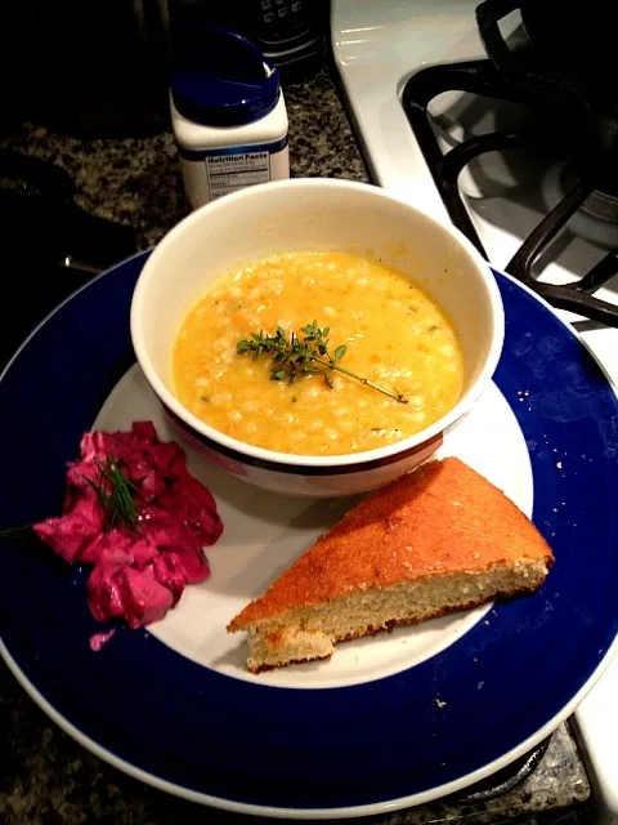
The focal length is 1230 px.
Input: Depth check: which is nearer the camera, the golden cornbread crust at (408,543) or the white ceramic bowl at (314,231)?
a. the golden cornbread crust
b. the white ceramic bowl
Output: a. the golden cornbread crust
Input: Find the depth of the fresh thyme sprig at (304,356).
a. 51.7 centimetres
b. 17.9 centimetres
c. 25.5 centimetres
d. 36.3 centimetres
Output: a. 51.7 centimetres
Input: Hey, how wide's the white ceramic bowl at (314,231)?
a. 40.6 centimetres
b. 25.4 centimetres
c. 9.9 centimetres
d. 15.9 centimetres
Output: d. 15.9 centimetres
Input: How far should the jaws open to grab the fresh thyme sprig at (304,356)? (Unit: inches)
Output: 1.1 inches.
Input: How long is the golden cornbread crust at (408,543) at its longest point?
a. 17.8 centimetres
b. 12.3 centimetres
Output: b. 12.3 centimetres
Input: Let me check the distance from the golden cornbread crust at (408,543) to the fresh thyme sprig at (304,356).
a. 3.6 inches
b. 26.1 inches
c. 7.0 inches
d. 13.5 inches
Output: a. 3.6 inches
